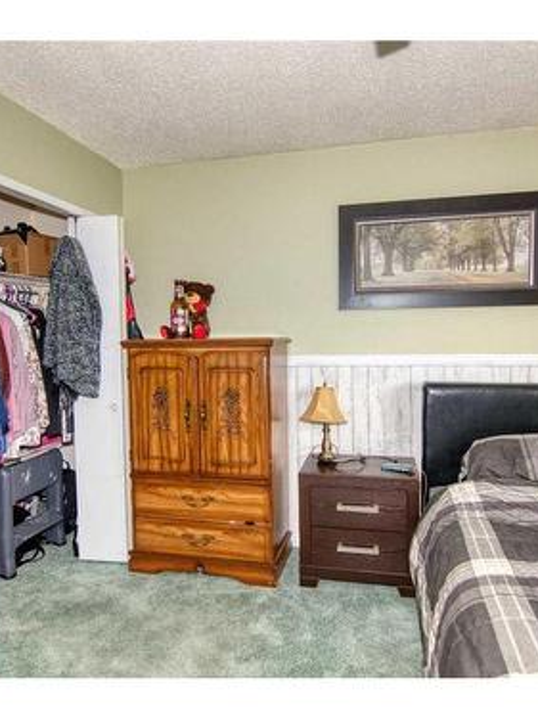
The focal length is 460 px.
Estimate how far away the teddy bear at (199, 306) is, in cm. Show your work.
Endpoints: (198, 281), (198, 338)
Physical size ≈ 34.7 cm
Apparent size = 338 − 281 = 57 px
Distance = focal length × physical size ÷ apparent size = 460 × 34.7 ÷ 57 = 280.0 cm
